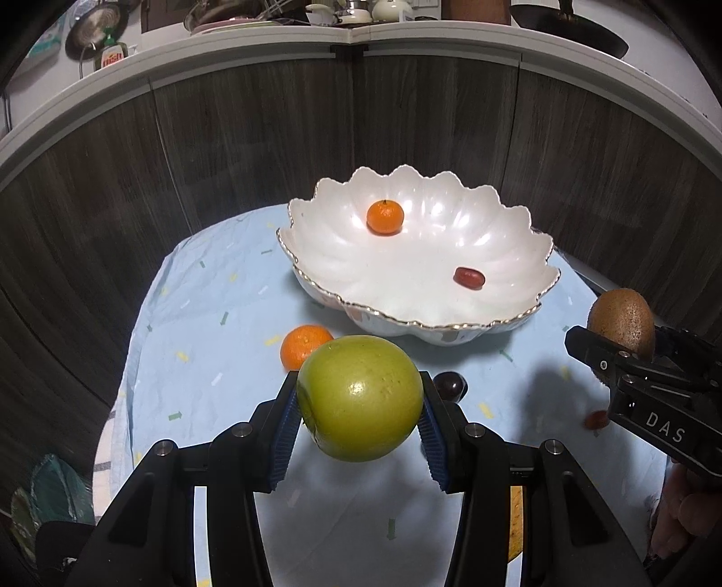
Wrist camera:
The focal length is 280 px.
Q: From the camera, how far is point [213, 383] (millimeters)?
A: 207 mm or so.
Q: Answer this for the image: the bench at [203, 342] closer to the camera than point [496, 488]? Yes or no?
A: no
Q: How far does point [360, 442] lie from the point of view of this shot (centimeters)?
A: The camera is 7.9 cm from point [360, 442].
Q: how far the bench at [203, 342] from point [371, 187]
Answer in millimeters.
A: About 280 mm.
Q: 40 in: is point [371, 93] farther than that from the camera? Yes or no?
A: no
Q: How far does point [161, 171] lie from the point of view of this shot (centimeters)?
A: Its depth is about 33.3 cm.
